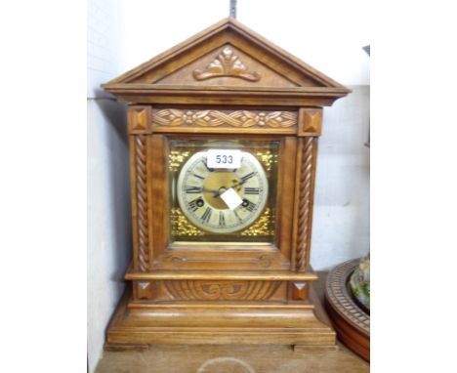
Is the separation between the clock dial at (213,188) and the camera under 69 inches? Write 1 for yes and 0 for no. 1
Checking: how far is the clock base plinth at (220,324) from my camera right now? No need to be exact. 31 inches
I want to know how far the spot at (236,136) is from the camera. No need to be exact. 31 inches
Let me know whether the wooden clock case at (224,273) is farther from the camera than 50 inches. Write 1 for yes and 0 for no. 0
